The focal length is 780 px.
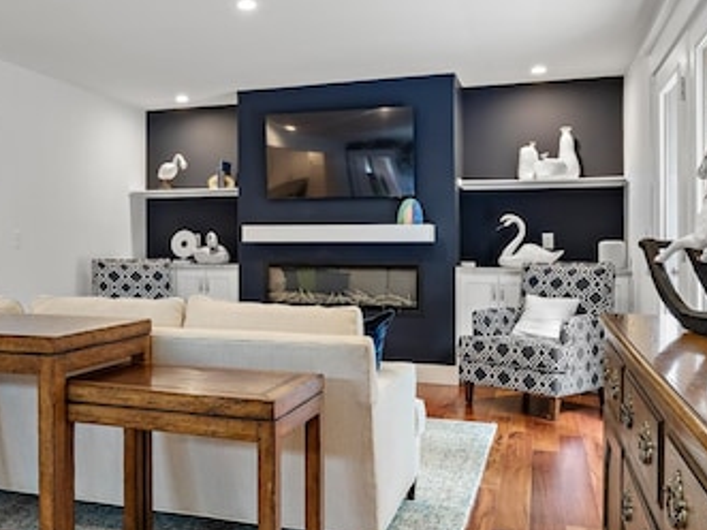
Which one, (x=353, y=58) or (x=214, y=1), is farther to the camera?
(x=353, y=58)

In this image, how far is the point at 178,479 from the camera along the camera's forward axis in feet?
7.89

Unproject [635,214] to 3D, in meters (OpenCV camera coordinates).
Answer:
(1.91, -0.33, 5.66)

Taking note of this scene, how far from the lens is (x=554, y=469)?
3.71 metres

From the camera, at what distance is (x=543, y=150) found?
21.7ft

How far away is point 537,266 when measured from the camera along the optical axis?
19.0 ft

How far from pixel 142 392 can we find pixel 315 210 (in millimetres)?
4841

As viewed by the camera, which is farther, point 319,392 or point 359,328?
point 359,328

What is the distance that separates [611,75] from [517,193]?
1100mm

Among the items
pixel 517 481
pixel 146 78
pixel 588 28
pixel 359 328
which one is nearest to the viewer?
pixel 359 328

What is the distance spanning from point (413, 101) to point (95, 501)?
446cm

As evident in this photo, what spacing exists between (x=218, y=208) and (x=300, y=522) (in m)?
5.31

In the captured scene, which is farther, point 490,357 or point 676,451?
point 490,357

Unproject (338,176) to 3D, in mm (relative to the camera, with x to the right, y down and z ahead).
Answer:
(-137, -707, 6403)

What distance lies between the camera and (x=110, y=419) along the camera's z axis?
1.80 m

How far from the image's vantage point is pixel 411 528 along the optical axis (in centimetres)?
274

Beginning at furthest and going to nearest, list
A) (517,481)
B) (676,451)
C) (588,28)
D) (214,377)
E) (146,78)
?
(146,78)
(588,28)
(517,481)
(214,377)
(676,451)

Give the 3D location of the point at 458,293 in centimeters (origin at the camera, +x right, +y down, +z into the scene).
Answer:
(80, 24, 619)

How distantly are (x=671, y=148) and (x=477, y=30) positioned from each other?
1.34 m

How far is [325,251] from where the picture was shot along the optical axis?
6.55 metres

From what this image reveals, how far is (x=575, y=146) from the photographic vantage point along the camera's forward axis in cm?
652

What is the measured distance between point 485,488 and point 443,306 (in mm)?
2997

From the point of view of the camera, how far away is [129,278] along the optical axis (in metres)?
6.47
